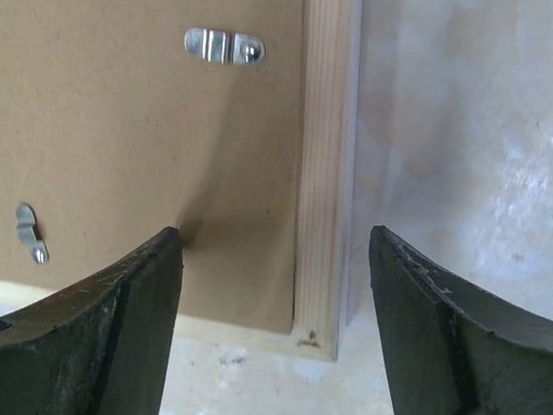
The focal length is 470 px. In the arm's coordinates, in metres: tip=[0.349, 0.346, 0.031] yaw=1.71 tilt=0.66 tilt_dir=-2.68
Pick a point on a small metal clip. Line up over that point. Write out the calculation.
Small metal clip: pixel (220, 47)
Where the gripper would land: (277, 236)
Gap right in the picture ≈ -0.013 m
Gap up in the picture ≈ 0.058 m
Picture right, in the arm's axes = (cos(yaw), sin(yaw)) = (cos(1.71), sin(1.71)) = (-0.139, 0.990)
Picture up, in the arm's axes = (-sin(yaw), cos(yaw)) = (-0.990, -0.139)
Move = gap right × picture right + gap up × picture up = -0.013 × (-0.139, 0.990) + 0.058 × (-0.990, -0.139) = (-0.056, -0.021) m
Target = tip + move = (0.349, 0.346) + (-0.056, -0.021) = (0.293, 0.325) m
Length of the move = √((-0.056)² + (-0.021)²) = 0.060 m
Lined up already (within 0.02 m)? 0.060 ≥ 0.02, so no
